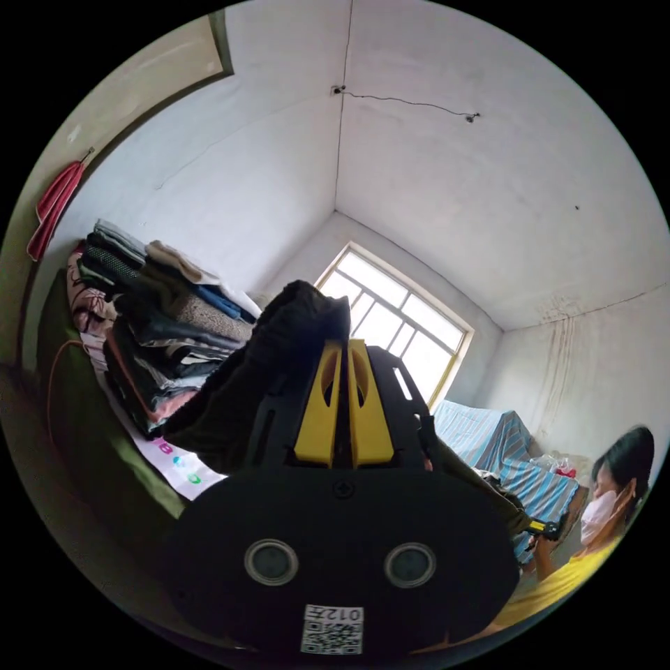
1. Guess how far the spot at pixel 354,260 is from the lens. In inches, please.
126.8
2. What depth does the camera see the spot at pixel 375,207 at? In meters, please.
2.562
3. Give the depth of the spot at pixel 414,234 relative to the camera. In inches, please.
101.5
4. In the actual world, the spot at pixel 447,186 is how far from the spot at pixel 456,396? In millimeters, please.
2947
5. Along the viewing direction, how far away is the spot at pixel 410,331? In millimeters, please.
3075
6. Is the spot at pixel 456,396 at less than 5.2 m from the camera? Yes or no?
Yes.
